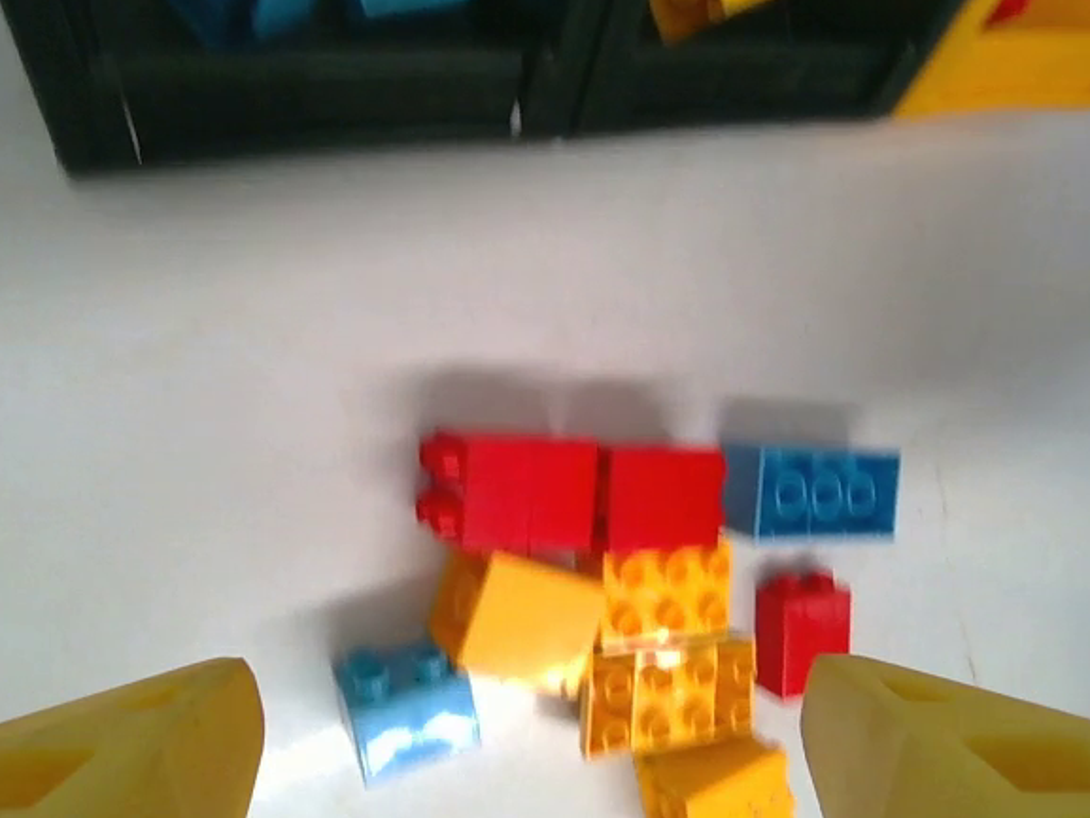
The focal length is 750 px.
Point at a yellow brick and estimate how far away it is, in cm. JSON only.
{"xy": [716, 800], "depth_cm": 23.1}
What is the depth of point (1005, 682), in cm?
33.1
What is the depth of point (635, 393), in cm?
24.7
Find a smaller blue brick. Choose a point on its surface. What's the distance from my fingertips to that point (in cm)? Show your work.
Where the fingertips would meet: at (531, 696), depth ≈ 9.4 cm
Smaller blue brick: at (410, 709), depth ≈ 19.0 cm
Forward = object depth - fingertip depth = 19.0 - 9.4 = 9.6 cm
Right of the fingertips ≈ -2.9 cm
Down from the fingertips ≈ 3.9 cm
Distance = √(forward² + right² + down²) = √(9.6² + (-2.9)² + 3.9²) = 10.8 cm
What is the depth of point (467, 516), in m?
0.194
